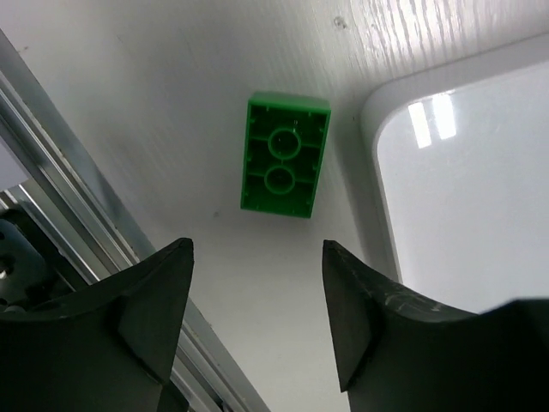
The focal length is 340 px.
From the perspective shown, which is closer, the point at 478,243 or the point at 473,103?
the point at 473,103

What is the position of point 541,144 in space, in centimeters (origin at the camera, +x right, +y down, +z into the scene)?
(11.8, -2.8, 14.3)

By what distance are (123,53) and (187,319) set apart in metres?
0.160

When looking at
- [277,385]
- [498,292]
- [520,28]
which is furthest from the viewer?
[277,385]

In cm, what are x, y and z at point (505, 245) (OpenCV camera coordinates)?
(12.0, 1.8, 16.8)

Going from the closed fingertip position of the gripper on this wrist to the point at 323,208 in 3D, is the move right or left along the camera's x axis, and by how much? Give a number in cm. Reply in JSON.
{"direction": "right", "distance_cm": 3.3}

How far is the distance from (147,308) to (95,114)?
106 mm

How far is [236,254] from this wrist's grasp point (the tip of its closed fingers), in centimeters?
4.4

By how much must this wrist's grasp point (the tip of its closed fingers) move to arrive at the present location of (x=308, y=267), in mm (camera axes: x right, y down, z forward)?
(28, 16, 40)

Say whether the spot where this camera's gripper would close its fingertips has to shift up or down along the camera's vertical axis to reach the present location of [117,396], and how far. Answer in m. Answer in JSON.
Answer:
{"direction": "down", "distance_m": 0.028}

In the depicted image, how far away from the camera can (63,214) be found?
18.8cm

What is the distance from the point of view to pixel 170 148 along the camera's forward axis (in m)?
0.162

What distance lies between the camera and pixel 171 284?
0.120m

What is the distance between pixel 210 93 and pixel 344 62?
0.191 feet

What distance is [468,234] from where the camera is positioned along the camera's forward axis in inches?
6.61

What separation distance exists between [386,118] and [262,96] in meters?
0.053

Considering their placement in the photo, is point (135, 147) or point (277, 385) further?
point (277, 385)

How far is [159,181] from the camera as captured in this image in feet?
0.565

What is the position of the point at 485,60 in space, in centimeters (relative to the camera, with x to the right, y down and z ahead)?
(8.5, -5.8, 13.0)

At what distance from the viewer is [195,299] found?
211mm

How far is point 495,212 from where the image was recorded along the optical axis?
6.32 inches

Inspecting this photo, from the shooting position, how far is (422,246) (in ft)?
0.571

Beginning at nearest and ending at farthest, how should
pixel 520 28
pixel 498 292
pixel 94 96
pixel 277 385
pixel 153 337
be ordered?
pixel 153 337 < pixel 520 28 < pixel 94 96 < pixel 498 292 < pixel 277 385

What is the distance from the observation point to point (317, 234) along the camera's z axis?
0.179 meters

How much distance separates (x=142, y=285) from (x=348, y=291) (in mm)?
60

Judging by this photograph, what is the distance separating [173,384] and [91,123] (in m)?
0.201
